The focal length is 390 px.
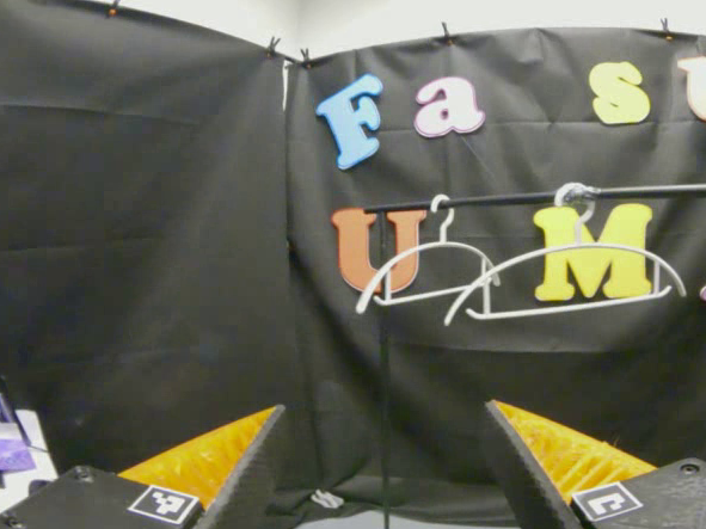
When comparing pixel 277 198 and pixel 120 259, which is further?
pixel 277 198

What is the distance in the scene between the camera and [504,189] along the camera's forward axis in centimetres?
95.4

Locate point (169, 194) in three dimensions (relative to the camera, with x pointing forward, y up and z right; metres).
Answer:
(0.959, 0.209, -0.507)

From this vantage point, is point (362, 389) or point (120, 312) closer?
point (120, 312)

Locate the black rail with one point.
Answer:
(630, 192)

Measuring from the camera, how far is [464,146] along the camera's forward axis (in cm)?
99.7

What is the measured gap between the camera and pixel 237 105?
109.2 cm

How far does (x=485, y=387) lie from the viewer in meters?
1.04

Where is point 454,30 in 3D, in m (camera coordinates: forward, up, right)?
(0.976, 0.832, 0.296)

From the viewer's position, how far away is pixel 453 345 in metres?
1.07

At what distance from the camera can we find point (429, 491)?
1239 millimetres

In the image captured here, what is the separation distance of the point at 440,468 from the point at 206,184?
131.8 cm

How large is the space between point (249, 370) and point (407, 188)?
2.594 feet

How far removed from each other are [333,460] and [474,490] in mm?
554

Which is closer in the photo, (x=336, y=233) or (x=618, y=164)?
(x=618, y=164)

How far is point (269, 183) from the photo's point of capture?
120.1cm

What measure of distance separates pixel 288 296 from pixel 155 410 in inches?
23.53

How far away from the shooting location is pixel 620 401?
2.808 feet
